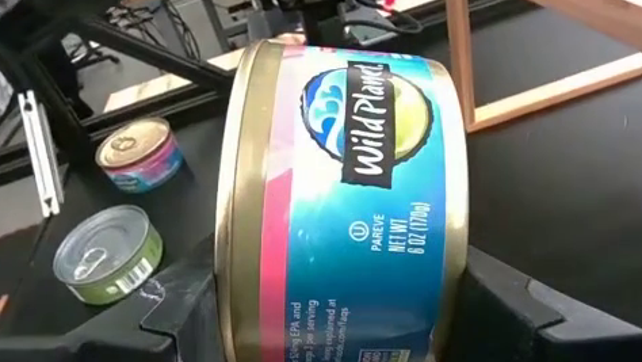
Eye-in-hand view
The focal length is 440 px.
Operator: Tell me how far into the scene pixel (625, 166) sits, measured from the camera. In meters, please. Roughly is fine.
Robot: Approx. 0.34 meters.
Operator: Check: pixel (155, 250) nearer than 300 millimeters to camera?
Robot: No.
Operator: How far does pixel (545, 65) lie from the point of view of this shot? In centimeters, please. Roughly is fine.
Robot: Approx. 46 centimeters.
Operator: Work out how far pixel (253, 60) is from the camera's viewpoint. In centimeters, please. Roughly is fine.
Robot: Approx. 9 centimeters.
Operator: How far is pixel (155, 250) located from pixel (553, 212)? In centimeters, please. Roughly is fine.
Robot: Approx. 31 centimeters.
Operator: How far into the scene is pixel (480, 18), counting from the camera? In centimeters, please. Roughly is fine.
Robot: Approx. 57 centimeters.
